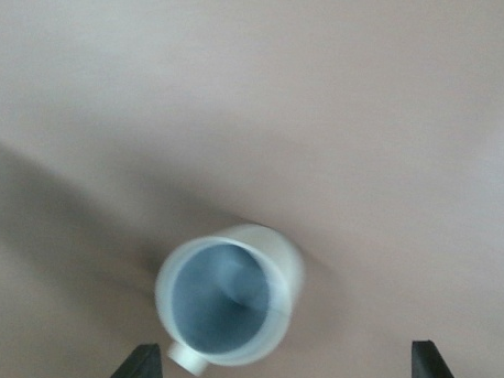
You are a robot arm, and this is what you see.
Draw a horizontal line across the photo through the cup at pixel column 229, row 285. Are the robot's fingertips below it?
Yes.
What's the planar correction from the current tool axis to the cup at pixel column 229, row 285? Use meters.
0.060 m left / 0.040 m down.
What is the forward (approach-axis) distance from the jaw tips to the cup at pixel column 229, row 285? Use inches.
7.5 in.
